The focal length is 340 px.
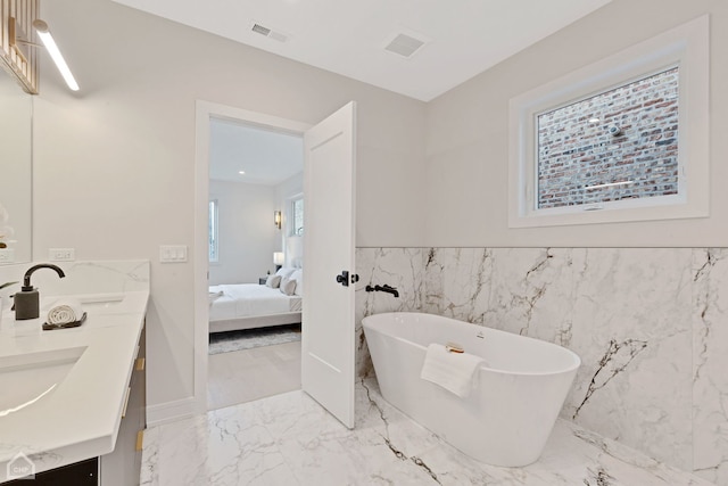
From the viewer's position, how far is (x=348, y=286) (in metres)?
2.16

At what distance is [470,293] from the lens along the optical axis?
2.93m

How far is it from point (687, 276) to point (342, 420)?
2.11 meters

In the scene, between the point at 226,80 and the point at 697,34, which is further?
the point at 226,80

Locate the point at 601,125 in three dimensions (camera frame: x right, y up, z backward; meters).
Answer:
(1.57, 0.78, -2.26)

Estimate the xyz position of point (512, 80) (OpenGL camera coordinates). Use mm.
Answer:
(1151, 1261, -2650)

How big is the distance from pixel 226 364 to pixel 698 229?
143 inches

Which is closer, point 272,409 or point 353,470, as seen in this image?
point 353,470

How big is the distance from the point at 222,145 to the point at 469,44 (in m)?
3.59

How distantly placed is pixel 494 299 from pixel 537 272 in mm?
423

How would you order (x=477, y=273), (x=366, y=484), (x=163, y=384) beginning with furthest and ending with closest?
(x=477, y=273)
(x=163, y=384)
(x=366, y=484)

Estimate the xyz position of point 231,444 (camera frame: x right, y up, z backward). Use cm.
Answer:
(-77, -118, -200)

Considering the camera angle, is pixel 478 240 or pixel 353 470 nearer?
pixel 353 470

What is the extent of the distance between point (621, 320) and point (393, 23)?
2340mm

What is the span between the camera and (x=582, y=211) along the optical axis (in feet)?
7.44

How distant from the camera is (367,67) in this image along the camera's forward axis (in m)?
2.83

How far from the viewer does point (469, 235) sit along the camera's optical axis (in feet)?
9.73

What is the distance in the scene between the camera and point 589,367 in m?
2.15

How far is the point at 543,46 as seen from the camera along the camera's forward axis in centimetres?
245

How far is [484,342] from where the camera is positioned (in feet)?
8.27

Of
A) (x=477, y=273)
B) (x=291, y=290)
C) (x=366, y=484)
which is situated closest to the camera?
(x=366, y=484)

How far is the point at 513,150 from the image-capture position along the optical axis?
2619 millimetres

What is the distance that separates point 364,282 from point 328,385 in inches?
36.0
